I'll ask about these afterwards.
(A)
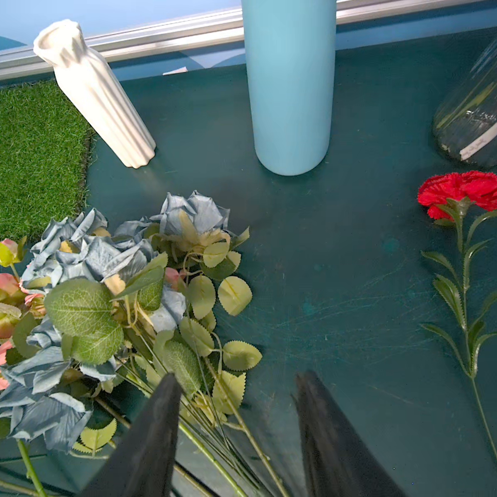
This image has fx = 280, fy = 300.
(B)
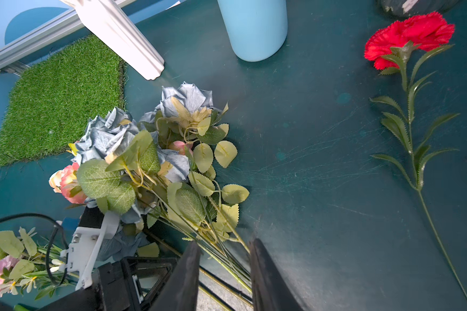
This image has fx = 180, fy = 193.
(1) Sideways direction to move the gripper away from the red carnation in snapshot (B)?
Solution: Left.
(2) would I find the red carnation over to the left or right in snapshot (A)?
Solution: Right.
